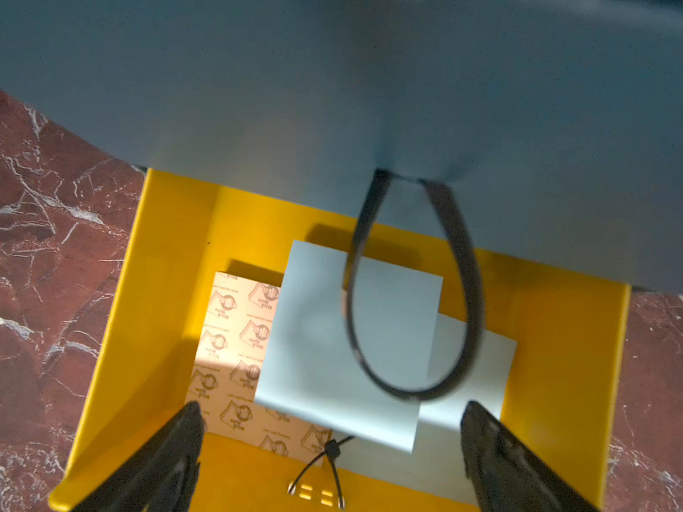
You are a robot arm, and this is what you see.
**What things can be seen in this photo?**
A yellow container holding pale flat sheets, a patterned tan piece and a thin black cord, with a dark loop, a blue-grey surface, gripper fingers and a reddish veined surface around it.

**depth from camera for the surface at column 492, row 325
Round it.**
around 16 cm

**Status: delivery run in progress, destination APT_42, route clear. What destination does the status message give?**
The destination is APT_42.

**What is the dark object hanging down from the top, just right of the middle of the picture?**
A dark loop, like a strap

**In this photo, does the surface at column 56, row 57 lie less than 3 cm from the point the shot was taken from?**
no

**Distance between the surface at column 475, row 432 and the pulled-out yellow drawer seen at column 159, row 287 please
Round it.**
around 13 cm

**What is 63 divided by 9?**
Seven

**For the surface at column 61, row 165 and the pulled-out yellow drawer seen at column 159, row 287, which is farther from the camera?**
the surface at column 61, row 165

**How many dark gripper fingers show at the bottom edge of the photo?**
Two

